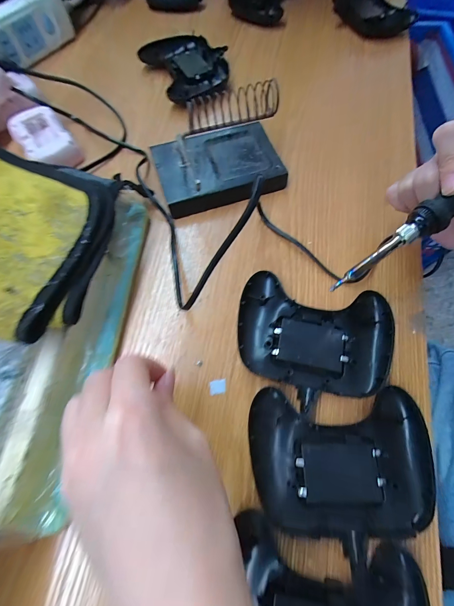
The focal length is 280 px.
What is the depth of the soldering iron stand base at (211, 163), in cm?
29.5
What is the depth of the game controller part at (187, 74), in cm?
36.5
